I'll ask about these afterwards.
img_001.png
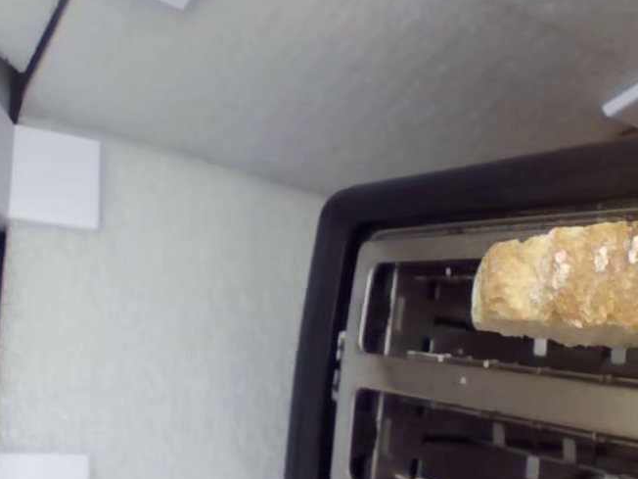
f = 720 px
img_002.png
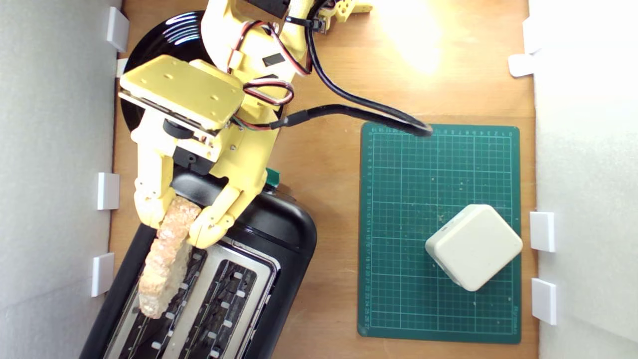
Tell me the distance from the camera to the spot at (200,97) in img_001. About 529 mm from the camera.
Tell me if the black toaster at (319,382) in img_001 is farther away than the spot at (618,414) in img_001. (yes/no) Yes
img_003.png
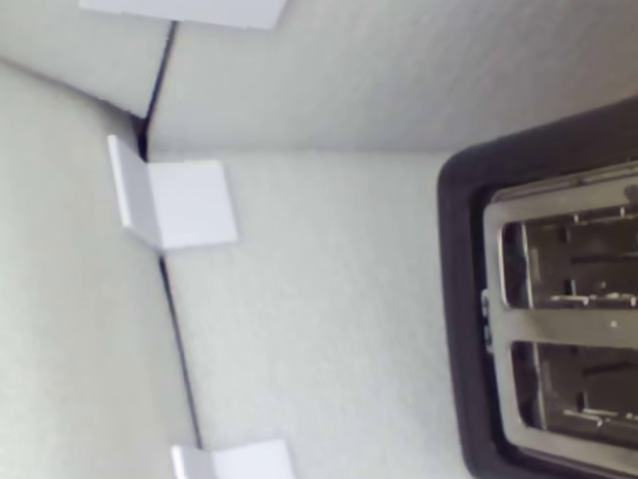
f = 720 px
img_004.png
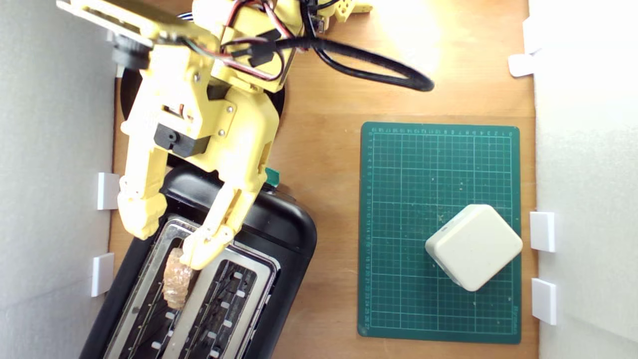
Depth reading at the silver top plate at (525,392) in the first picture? Estimated at 324 mm.
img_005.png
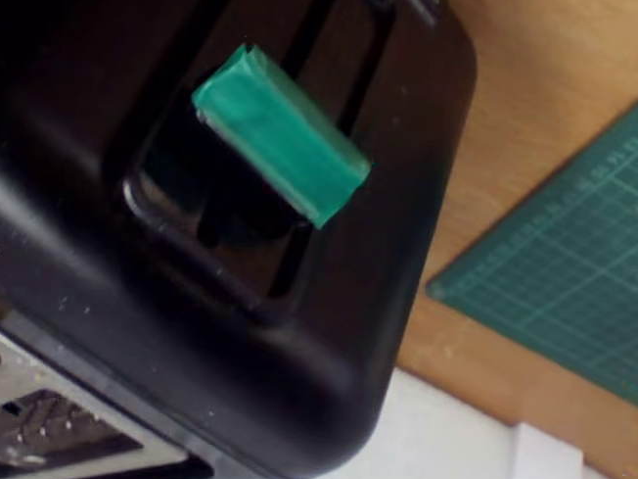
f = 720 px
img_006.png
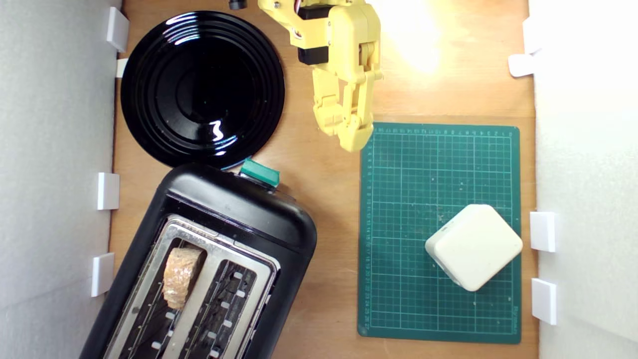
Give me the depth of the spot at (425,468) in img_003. Looks like 542 mm.
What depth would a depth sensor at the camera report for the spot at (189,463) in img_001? The spot at (189,463) in img_001 sits about 480 mm away.
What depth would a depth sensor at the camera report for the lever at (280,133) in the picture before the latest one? The camera is 250 mm from the lever at (280,133) in the picture before the latest one.
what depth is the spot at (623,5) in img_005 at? I'd estimate 424 mm.
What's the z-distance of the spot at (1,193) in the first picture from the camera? That's 479 mm.
